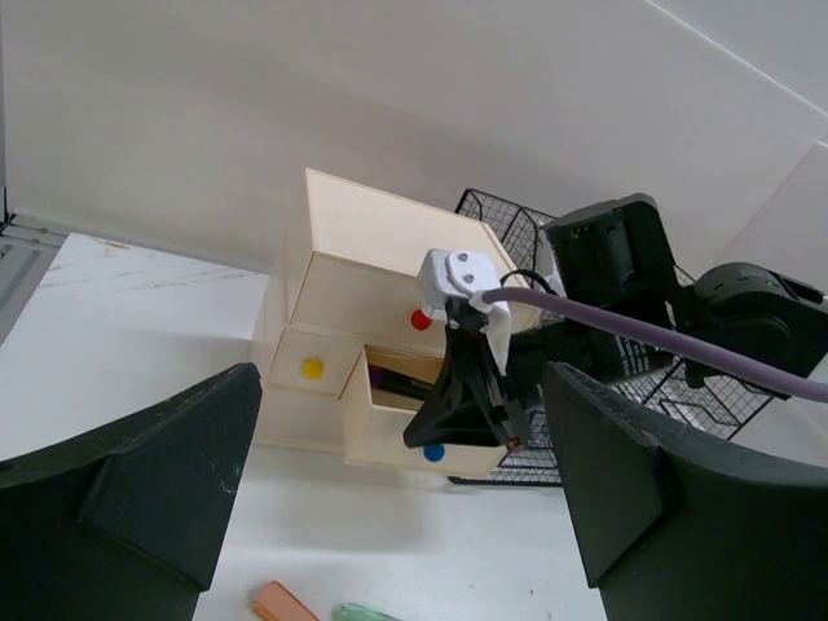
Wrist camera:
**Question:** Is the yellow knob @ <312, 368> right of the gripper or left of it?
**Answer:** left

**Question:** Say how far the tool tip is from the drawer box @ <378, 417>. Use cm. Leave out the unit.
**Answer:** 29.3

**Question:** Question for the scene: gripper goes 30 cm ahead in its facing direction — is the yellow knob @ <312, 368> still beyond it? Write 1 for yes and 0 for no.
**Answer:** 0

